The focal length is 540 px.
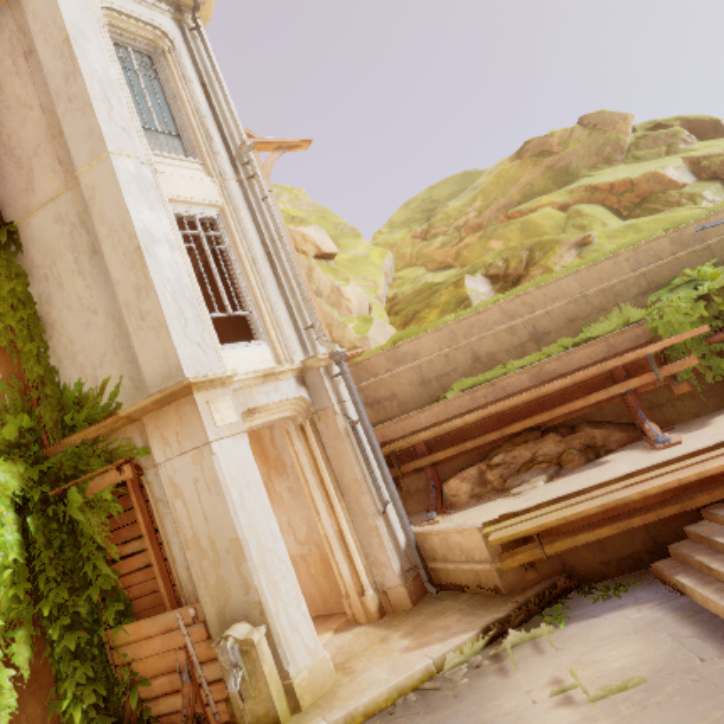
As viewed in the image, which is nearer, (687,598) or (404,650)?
(687,598)

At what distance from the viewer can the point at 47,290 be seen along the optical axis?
8.68 metres

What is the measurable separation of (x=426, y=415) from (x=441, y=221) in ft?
49.6

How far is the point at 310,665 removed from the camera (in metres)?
7.26

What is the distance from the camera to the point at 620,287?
1172 centimetres

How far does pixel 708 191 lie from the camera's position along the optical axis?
58.6 ft

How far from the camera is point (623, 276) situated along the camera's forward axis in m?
11.6

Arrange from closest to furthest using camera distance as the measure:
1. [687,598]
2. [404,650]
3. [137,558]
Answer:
1. [687,598]
2. [404,650]
3. [137,558]

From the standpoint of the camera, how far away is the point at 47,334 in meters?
8.67

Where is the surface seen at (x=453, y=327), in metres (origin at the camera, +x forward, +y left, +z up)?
(12.15, -2.03, 0.79)

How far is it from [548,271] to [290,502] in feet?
32.2

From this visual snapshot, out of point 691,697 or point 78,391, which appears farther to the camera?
point 78,391

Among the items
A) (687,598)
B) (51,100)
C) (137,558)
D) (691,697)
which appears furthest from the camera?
(51,100)

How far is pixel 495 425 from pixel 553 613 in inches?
161

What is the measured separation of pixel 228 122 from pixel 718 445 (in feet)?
33.3

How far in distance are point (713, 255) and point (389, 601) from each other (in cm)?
957

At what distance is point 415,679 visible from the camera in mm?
6847

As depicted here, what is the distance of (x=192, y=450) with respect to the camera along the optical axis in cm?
749

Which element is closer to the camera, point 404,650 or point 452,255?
point 404,650

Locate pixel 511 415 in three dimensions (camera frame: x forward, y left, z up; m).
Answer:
(10.88, -2.94, -1.04)

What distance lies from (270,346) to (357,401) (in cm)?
188

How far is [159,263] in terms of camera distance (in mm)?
8081

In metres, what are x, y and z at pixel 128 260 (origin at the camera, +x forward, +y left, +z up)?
(8.01, 3.56, 1.56)
